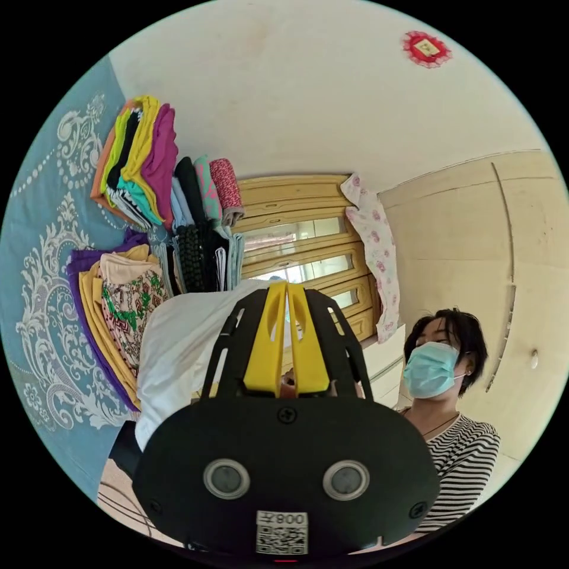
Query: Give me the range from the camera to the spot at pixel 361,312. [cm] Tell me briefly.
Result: Seen from the camera, the spot at pixel 361,312 lies at a depth of 174.6 centimetres.
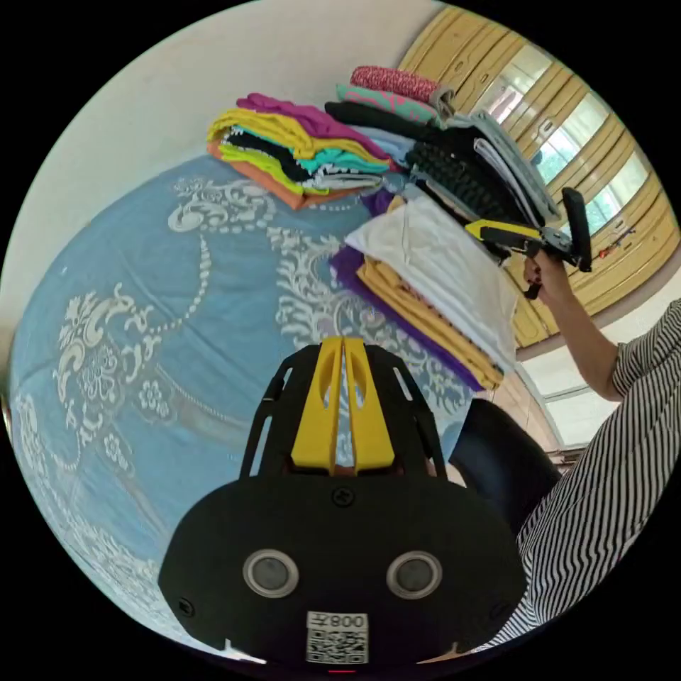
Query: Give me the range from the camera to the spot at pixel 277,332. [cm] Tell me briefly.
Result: Seen from the camera, the spot at pixel 277,332 lies at a depth of 32.1 centimetres.
